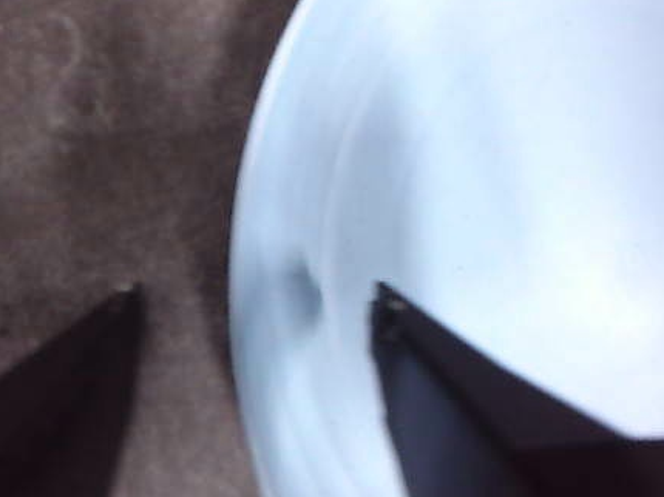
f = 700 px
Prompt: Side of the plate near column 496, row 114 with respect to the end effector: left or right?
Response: Right.

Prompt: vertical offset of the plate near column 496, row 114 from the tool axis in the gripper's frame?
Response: Up: 0.027 m.

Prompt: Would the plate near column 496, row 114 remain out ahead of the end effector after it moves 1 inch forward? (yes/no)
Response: Yes.

